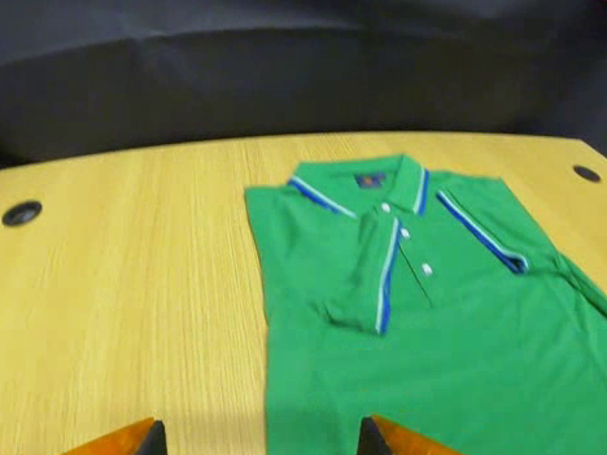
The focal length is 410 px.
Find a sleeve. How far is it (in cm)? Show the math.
Pixel: (323, 252)
Endpoints: (259, 255), (391, 265)
Size in pixels = sqrt((391 - 259)**2 + (265 - 255)**2) = 132 px
Real size ~ 11.3 cm
Depth = focal length * real size / size in pixels = 410 * 11.3 / 132 = 35.1 cm
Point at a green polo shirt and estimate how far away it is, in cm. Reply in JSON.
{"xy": [445, 329], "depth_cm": 28.7}
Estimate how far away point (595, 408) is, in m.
0.216
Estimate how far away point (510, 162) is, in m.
0.521
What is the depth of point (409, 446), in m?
0.116
